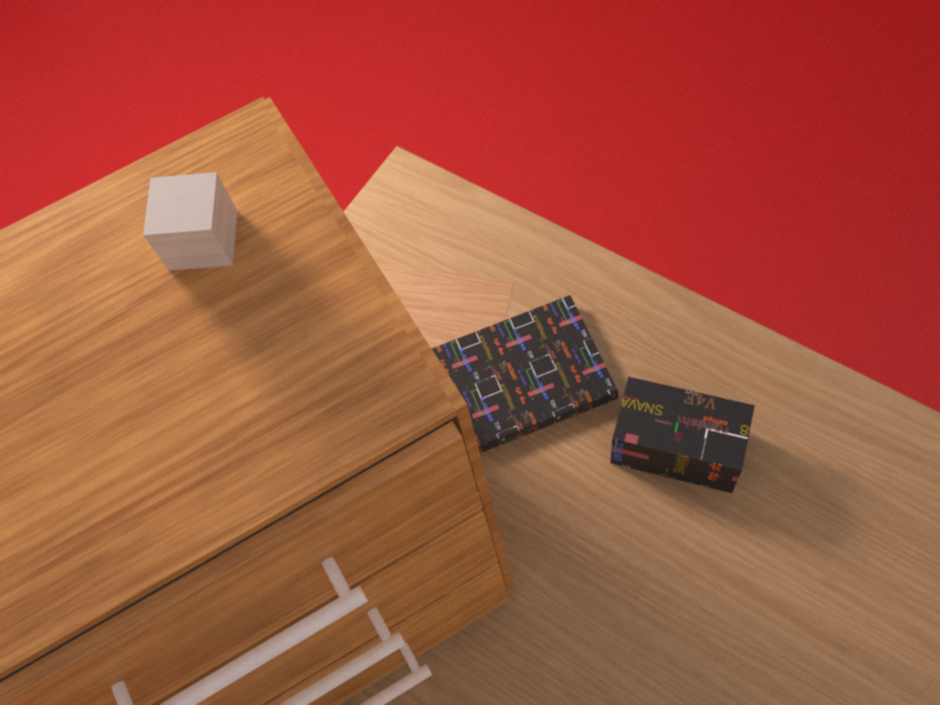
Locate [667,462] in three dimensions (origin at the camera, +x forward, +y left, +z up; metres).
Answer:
(0.992, -0.194, -0.108)

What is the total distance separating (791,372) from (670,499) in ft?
0.636

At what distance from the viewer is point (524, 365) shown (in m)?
1.079

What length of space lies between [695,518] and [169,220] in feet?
2.036

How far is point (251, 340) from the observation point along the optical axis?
618mm

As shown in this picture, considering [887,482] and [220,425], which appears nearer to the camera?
[220,425]

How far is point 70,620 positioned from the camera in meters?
0.552

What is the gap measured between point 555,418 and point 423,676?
30.4cm

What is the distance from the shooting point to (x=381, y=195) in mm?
1219

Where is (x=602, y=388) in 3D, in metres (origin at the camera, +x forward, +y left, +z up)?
(1.058, -0.139, -0.038)

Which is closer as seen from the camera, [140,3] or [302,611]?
[302,611]

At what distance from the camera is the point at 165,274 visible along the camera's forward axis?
64.5 centimetres

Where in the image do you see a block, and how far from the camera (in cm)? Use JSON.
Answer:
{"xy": [190, 221], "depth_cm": 61.0}

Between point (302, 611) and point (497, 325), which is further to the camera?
point (497, 325)

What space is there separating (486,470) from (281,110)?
4.214ft

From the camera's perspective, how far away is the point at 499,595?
94.6 centimetres

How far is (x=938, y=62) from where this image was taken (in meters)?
1.987

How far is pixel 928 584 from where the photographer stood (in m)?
0.959
